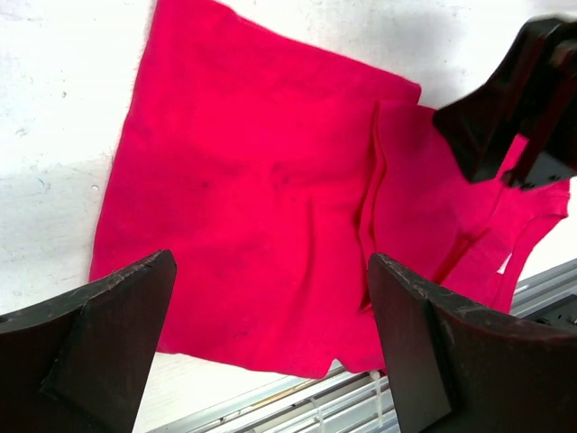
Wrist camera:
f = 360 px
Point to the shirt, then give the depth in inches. (261, 189), 10 inches
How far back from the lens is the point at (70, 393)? 3 inches
